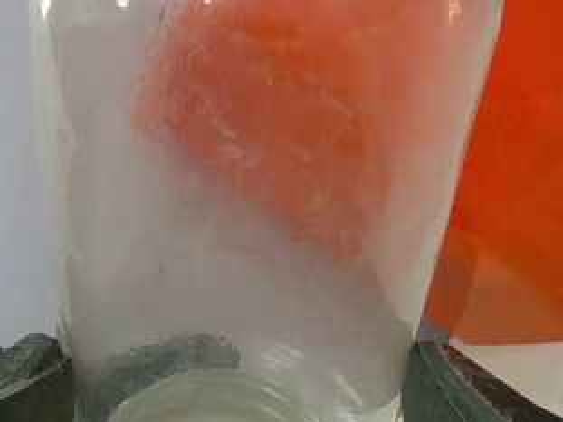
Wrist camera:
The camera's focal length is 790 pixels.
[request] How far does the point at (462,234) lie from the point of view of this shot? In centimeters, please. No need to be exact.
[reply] 55
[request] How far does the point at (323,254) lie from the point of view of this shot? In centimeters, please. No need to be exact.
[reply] 11
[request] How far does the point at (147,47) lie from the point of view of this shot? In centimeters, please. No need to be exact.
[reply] 10
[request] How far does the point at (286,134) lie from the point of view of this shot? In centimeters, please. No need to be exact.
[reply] 10
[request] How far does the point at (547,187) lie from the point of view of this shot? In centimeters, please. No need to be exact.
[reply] 55
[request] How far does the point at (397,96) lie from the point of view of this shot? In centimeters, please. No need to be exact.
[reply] 10
